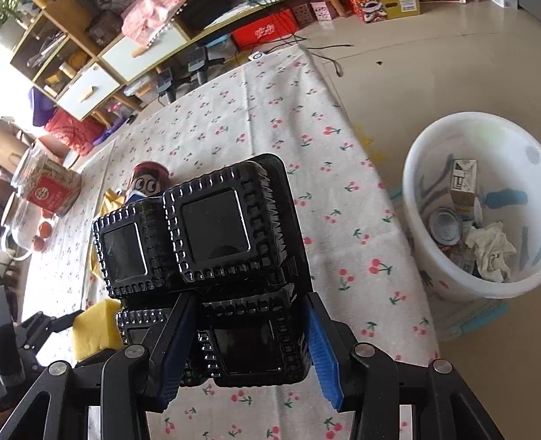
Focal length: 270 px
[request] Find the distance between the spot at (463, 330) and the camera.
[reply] 28.8 centimetres
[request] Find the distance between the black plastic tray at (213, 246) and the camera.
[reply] 9.8 centimetres
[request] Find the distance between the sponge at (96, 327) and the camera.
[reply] 24.8 centimetres
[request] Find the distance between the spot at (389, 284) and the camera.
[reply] 18.9 centimetres
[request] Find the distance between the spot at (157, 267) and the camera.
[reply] 10.3 centimetres
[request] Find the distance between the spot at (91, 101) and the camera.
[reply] 108.1 centimetres
